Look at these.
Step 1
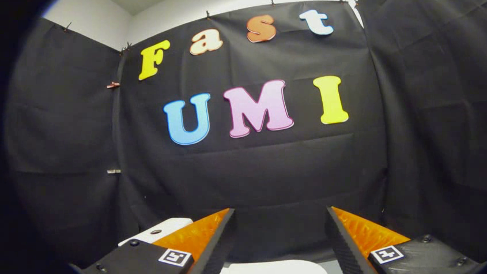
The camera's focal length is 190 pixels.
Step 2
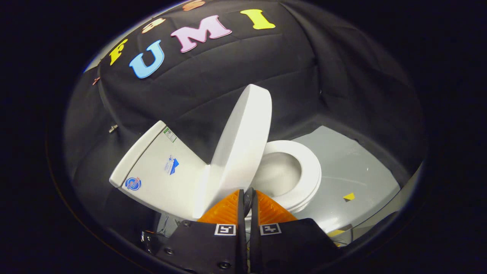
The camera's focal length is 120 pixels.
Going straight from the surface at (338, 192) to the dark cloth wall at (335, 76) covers 0.777 meters.
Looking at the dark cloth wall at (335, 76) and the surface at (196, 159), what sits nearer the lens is the surface at (196, 159).
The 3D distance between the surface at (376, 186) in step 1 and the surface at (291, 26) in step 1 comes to 1.277 meters.
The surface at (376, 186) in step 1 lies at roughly 0.788 meters from the camera.
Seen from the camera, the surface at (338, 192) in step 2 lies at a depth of 0.430 meters.
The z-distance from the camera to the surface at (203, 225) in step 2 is 0.065 meters.
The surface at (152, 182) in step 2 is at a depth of 0.261 meters.
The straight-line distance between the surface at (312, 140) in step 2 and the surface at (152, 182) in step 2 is 0.906 meters.
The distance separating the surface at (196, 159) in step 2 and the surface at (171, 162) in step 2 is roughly 0.113 meters.
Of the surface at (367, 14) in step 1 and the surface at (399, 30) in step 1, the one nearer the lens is the surface at (399, 30) in step 1.
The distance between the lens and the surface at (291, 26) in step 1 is 1.045 meters.
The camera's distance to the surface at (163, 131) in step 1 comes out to 1.116 meters.
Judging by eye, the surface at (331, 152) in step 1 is 0.854 meters from the camera.
